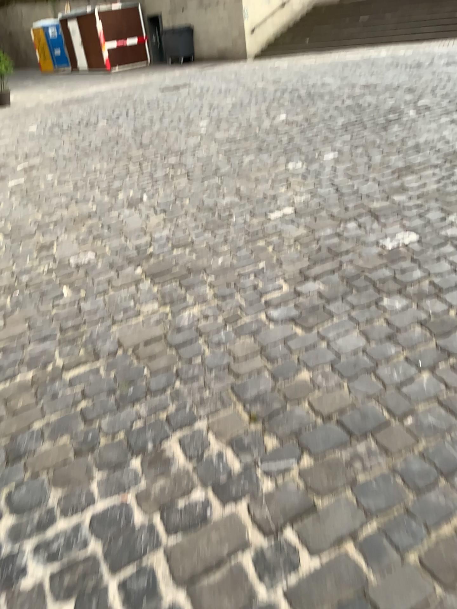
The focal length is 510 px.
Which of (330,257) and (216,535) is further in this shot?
(330,257)

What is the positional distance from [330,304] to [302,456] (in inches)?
37.5

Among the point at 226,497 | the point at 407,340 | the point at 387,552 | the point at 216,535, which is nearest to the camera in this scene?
the point at 387,552

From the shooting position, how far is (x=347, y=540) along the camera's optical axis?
1.43 m

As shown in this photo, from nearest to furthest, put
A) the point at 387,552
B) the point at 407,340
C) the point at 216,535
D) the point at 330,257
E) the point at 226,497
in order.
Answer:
the point at 387,552 → the point at 216,535 → the point at 226,497 → the point at 407,340 → the point at 330,257

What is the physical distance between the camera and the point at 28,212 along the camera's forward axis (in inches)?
178

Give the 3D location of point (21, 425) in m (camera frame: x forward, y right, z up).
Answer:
(2.08, -0.85, -0.50)

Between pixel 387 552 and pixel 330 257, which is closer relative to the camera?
pixel 387 552

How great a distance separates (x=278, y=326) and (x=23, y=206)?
326 cm

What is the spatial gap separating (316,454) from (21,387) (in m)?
1.36

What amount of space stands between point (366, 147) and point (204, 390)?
11.6ft

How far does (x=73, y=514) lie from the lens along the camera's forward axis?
1688 mm

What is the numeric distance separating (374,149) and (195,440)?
3.69 metres

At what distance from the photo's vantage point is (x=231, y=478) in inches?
66.5

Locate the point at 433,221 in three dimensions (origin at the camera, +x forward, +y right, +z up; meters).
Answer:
(3.13, 1.25, 0.50)

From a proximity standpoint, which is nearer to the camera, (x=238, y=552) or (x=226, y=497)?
(x=238, y=552)

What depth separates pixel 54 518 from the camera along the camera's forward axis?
168 cm

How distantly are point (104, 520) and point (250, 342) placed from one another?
3.25 feet

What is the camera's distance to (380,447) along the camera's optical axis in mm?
1698

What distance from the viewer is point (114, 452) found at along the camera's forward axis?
188 cm

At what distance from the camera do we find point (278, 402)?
1963 mm

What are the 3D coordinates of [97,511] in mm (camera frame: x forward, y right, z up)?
(1679, -435, -689)

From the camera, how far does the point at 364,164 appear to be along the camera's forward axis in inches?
171
